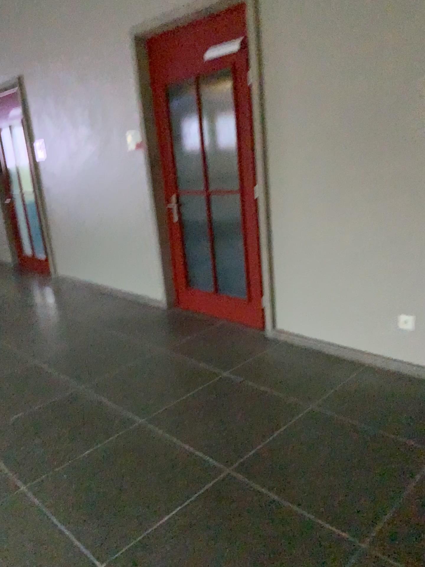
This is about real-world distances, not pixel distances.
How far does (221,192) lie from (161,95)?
3.35 feet

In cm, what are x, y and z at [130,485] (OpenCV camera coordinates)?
(-37, 94, 212)

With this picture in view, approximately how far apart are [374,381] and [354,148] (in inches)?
55.0

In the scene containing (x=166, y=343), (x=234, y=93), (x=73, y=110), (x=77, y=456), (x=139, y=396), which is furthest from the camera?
(x=73, y=110)

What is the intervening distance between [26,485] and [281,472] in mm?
1178

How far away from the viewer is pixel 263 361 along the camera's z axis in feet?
10.6

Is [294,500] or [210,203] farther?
[210,203]

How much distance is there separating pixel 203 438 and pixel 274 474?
1.49ft

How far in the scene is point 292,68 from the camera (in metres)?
2.97

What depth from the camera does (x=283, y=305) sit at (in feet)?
11.5

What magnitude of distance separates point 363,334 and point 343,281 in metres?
0.37

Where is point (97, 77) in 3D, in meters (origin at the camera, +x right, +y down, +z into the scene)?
(-1.09, -1.90, 4.48)

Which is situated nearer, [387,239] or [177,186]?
[387,239]

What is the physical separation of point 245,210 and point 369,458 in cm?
202

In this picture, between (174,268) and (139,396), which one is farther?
(174,268)

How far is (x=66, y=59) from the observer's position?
4.78 metres

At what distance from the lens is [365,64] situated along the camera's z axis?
8.65ft

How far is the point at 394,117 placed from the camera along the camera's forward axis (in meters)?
2.59

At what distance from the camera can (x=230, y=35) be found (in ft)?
10.9

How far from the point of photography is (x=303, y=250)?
10.7 ft

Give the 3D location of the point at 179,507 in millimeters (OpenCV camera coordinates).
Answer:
(-134, 956, 1957)

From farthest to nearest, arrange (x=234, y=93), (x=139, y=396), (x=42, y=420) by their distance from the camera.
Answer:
(x=234, y=93) → (x=139, y=396) → (x=42, y=420)

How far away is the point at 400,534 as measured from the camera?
173 cm
